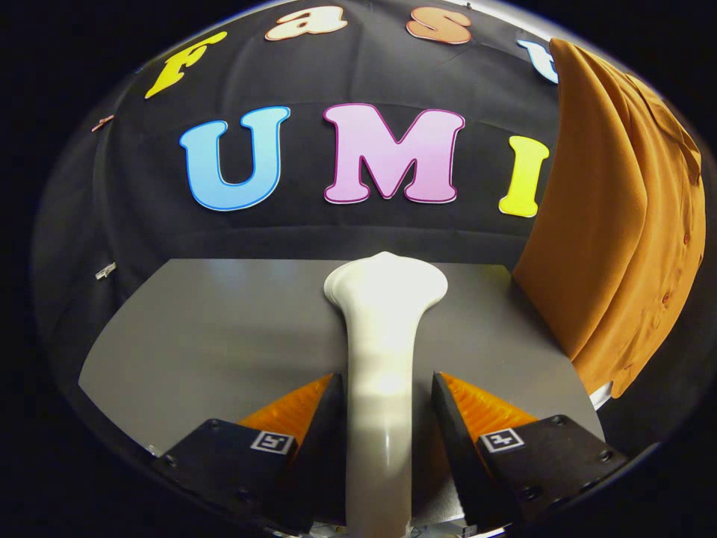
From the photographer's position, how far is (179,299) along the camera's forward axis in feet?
0.80

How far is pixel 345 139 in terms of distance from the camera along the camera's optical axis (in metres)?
0.51

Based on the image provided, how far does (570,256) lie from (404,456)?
206 mm

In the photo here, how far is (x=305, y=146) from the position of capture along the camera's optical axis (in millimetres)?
521

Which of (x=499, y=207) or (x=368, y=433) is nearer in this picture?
(x=368, y=433)

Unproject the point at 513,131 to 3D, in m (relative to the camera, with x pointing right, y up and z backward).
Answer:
(0.419, 0.460, -0.482)

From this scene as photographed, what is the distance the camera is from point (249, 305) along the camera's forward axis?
0.23 metres

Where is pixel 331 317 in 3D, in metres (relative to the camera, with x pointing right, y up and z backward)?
(-0.024, -0.049, -0.213)

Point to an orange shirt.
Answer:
(621,224)

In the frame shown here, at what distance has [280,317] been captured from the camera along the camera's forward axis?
0.22 metres

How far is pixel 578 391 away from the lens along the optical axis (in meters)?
0.11

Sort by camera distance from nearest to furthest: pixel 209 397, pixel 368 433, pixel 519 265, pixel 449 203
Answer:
pixel 368 433 → pixel 209 397 → pixel 519 265 → pixel 449 203

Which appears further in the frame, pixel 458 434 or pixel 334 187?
pixel 334 187

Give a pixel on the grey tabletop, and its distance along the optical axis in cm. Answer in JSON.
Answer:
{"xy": [203, 336], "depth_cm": 19.5}

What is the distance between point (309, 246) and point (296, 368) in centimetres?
53.3

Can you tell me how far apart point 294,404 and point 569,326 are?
8.59 inches

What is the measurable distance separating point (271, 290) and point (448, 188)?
1.758 ft

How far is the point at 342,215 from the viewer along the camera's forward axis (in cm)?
62.3

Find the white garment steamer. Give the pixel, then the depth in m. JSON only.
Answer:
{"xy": [382, 329], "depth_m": 0.157}

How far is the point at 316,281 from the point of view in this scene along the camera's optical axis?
26.1 cm
